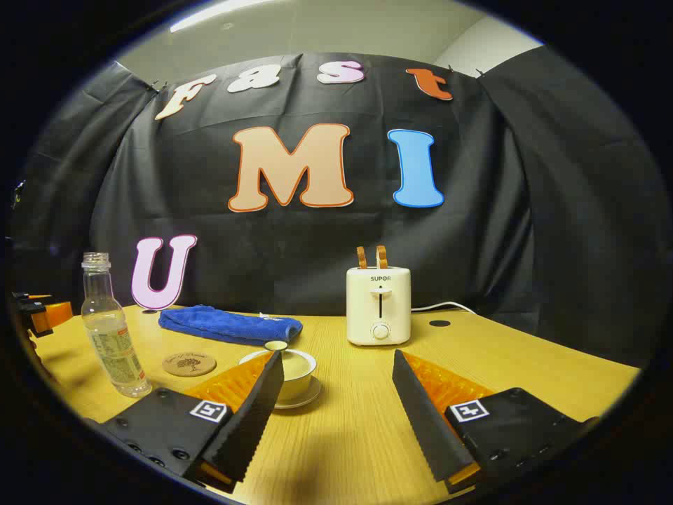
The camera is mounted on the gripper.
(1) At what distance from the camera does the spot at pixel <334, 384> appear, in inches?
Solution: approximately 10.9 inches
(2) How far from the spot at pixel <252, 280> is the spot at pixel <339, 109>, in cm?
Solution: approximately 76.0 centimetres
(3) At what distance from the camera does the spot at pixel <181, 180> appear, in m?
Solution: approximately 0.664 metres
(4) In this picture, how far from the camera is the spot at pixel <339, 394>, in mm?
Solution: approximately 247 millimetres
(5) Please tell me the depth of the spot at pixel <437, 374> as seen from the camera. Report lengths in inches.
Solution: approximately 3.9 inches
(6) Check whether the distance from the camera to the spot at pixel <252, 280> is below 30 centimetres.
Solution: no
